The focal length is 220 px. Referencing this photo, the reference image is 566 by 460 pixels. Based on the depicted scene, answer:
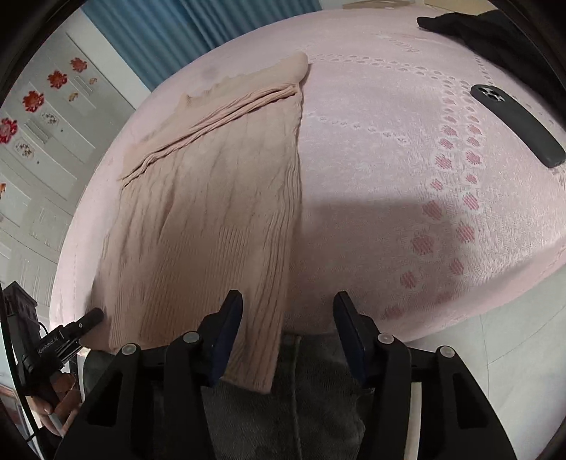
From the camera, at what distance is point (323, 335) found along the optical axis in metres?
0.114

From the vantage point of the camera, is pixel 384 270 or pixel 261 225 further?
pixel 261 225

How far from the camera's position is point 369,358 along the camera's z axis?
6.3 cm

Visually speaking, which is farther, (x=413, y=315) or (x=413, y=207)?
(x=413, y=207)

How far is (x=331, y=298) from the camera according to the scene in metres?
0.121

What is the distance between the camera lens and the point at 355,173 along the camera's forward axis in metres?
0.152

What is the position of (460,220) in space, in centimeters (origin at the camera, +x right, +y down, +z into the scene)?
(11.2, -1.3, 10.8)

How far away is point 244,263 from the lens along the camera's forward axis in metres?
0.139

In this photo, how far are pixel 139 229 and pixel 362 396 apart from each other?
270 millimetres

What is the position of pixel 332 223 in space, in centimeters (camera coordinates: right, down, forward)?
(3.0, -1.1, 14.1)

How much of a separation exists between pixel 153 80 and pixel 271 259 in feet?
8.298

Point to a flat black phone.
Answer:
[516, 124]

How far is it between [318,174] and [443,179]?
0.319 ft

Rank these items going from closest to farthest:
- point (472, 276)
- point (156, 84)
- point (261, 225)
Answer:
point (472, 276)
point (261, 225)
point (156, 84)

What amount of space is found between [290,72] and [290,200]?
0.259m

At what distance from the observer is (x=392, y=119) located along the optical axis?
0.543 ft

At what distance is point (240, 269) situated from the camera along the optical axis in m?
0.138

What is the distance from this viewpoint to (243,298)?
4.99 inches
